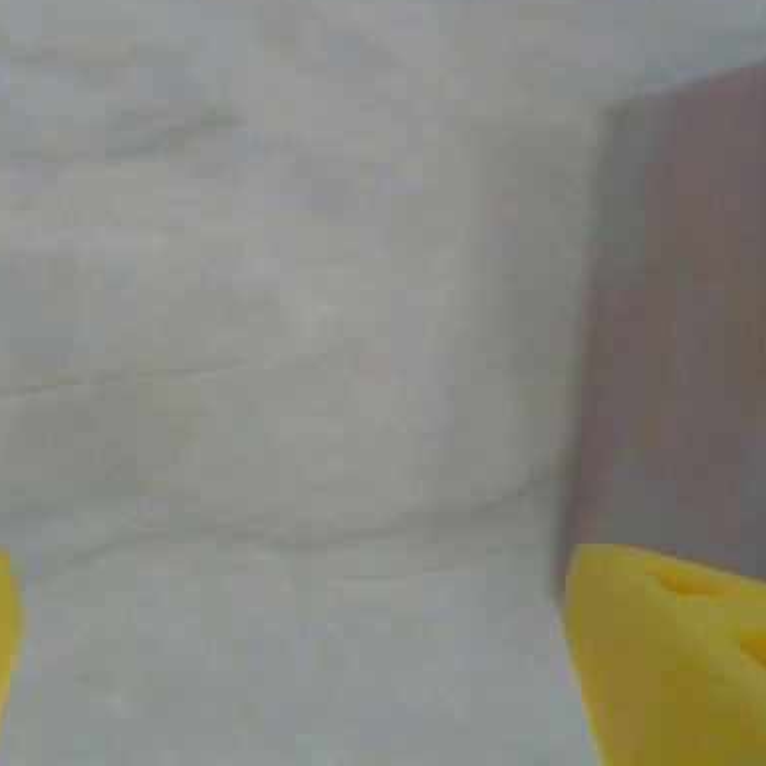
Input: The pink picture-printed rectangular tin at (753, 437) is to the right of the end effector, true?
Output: yep
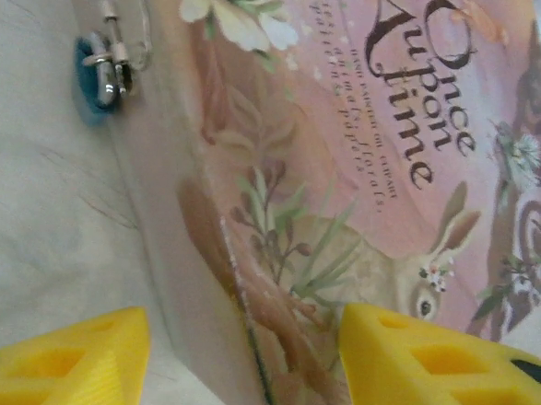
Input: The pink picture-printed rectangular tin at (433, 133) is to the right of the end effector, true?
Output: yep
